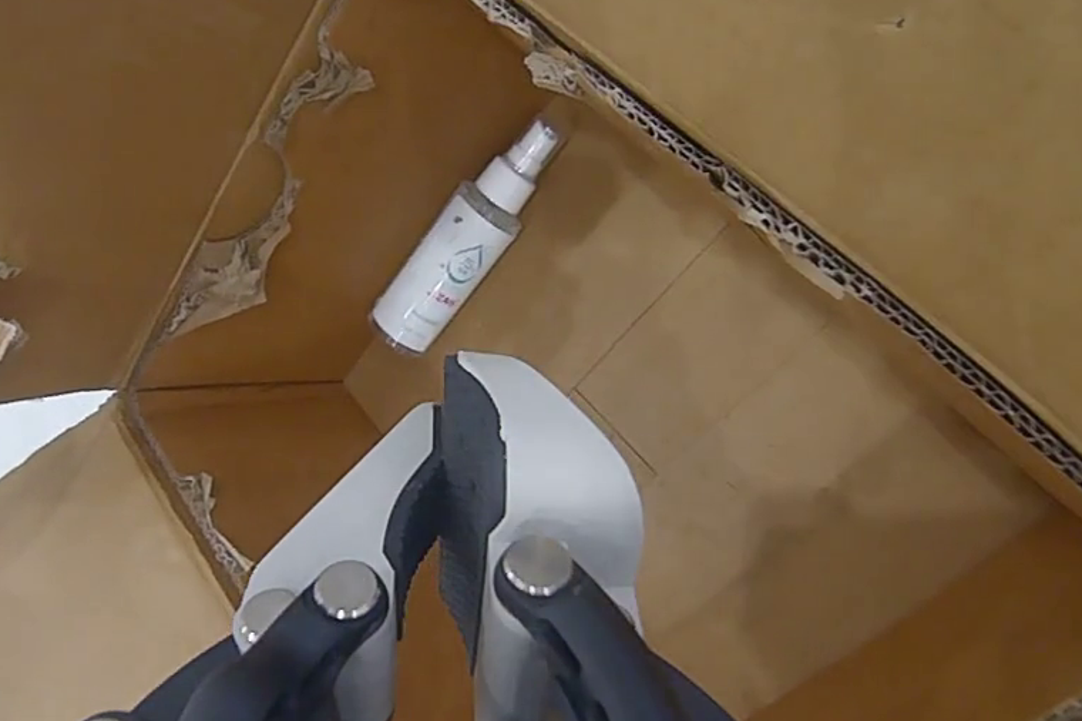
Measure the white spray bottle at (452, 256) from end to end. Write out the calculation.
Real size ≈ 13.9 cm
Opposite edges: (388, 341), (552, 127)
Size in pixels = √((552 - 388)² + (341 - 127)²) = 270 px
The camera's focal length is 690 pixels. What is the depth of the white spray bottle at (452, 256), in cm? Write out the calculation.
Distance = focal length × real size / size in pixels = 690 × 13.9 / 270 = 35.5 cm
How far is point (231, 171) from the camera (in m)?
0.263
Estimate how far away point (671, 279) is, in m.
0.328
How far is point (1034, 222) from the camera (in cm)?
11.9
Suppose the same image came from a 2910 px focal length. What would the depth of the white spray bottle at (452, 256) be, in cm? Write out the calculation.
Distance = focal length × real size / size in pixels = 2910 × 13.9 / 270 = 149.8 cm
